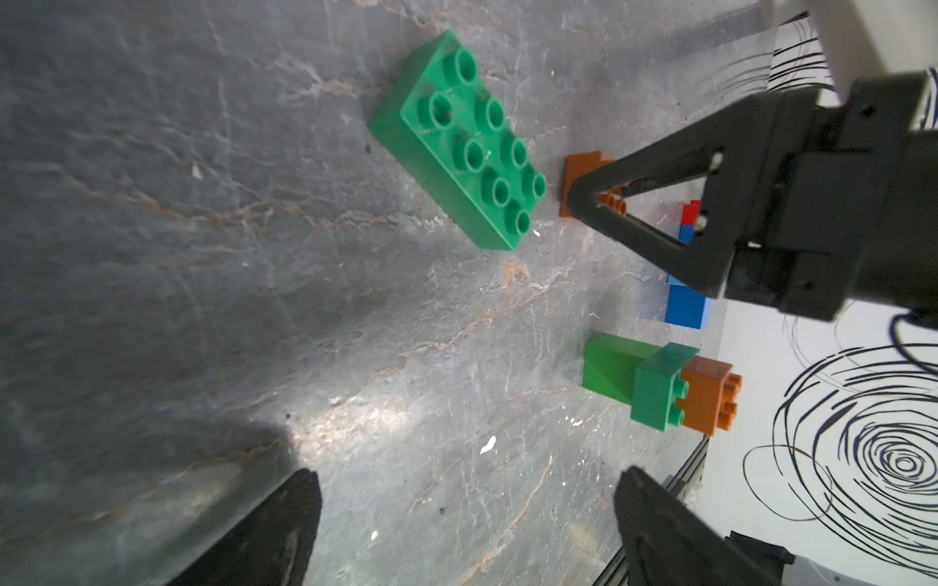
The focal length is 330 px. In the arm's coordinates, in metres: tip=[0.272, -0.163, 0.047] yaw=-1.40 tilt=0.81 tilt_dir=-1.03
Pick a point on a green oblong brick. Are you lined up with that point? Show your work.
Green oblong brick: at (456, 141)
Going straight down, the gripper lands at: (391, 423)
Gap right in the image ≈ 0.016 m
Gap up in the image ≈ 0.092 m
Image right, in the arm's axes = (cos(yaw), sin(yaw)) = (cos(-1.40), sin(-1.40)) = (0.170, -0.985)
Image up, in the arm's axes = (-sin(yaw), cos(yaw)) = (0.985, 0.170)
Move = gap right · image right + gap up · image up = 0.016 · (0.170, -0.985) + 0.092 · (0.985, 0.170) = (0.093, 0.000) m
New position = tip + move = (0.272, -0.163) + (0.093, 0.000) = (0.365, -0.163) m
Length of the move = √(0.093² + 0.000²) = 0.093 m
Lined up (within 0.02 m)? 0.093 ≥ 0.02, so no
